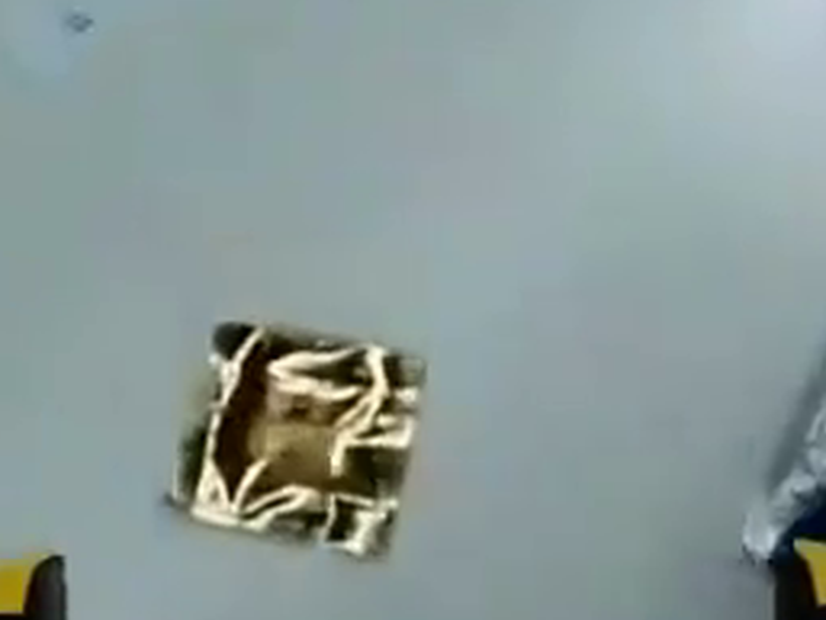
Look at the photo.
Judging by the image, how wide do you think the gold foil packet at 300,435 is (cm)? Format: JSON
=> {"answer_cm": 6.2}
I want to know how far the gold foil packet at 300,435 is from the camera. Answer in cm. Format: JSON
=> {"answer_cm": 18.8}
